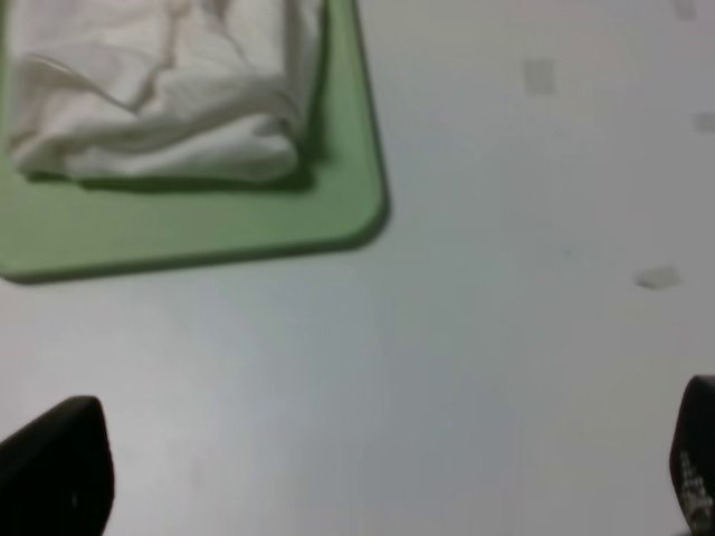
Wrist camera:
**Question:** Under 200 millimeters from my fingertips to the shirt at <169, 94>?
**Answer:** no

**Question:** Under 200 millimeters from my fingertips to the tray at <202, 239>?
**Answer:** no

